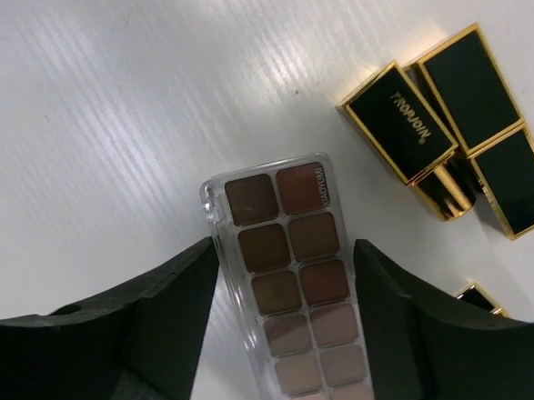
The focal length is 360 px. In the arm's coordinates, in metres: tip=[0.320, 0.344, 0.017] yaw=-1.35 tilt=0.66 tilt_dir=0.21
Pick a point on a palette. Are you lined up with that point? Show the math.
Palette: pixel (274, 214)
Where the gripper would land, going straight down: (285, 245)
Offset right in the picture ≈ -0.004 m
Offset up in the picture ≈ 0.015 m
Picture right, in the arm's axes = (cos(yaw), sin(yaw)) = (cos(-1.35), sin(-1.35)) = (0.219, -0.976)
Picture up, in the arm's axes = (-sin(yaw), cos(yaw)) = (0.976, 0.219)
Move = offset right * picture right + offset up * picture up = -0.004 * (0.219, -0.976) + 0.015 * (0.976, 0.219) = (0.014, 0.007) m
Target = tip + move = (0.320, 0.344) + (0.014, 0.007) = (0.334, 0.351) m
Length of the move = sqrt(0.014^2 + 0.007^2) = 0.016 m
Lined up (within 0.02 m)? 0.016 < 0.02, so yes
